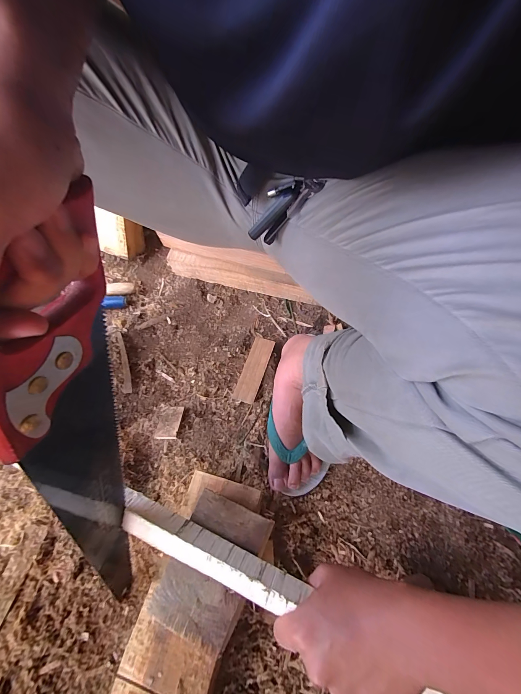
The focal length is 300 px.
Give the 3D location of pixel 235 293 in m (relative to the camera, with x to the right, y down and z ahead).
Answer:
(-0.052, -0.111, 0.625)

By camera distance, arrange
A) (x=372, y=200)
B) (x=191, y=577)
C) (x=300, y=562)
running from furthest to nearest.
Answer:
(x=300, y=562) → (x=191, y=577) → (x=372, y=200)

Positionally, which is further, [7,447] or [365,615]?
[365,615]

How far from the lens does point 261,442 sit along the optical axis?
18.74 inches

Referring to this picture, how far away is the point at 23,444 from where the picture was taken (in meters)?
0.172

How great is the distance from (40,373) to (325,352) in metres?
0.255

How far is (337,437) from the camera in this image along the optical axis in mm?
313

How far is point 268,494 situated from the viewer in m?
0.448

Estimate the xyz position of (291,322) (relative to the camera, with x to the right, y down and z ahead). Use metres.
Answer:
(0.061, -0.049, 0.591)

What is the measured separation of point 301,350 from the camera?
0.429m

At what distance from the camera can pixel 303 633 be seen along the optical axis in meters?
0.244

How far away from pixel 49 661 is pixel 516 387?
1.762ft

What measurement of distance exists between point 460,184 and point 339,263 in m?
0.087

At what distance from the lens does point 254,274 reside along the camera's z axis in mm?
565

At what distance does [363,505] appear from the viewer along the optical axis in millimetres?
442

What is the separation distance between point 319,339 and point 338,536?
282 mm

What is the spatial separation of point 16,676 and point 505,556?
616 millimetres

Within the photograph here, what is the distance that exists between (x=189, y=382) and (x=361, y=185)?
41.6cm

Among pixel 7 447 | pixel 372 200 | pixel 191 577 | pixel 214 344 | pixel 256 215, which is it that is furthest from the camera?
pixel 214 344

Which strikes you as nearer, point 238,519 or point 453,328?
point 453,328

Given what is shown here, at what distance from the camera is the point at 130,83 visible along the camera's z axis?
0.933 feet

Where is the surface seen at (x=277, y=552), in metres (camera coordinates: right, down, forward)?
(0.023, 0.277, 0.403)

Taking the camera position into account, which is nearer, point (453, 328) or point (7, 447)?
point (453, 328)
